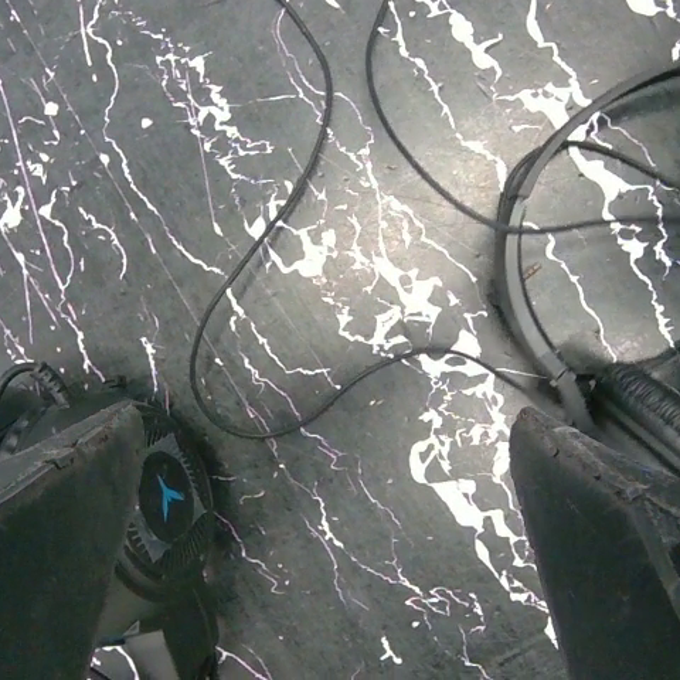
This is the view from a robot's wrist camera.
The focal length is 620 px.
Imagine wiping the image blank with a sideways stroke beginning at the left border. Does the blue logo located at 172,495 vanish ahead of the centre point? Yes.
If this photo were flipped top to bottom, which half would the blue logo located at 172,495 appear in, right or left? Left.
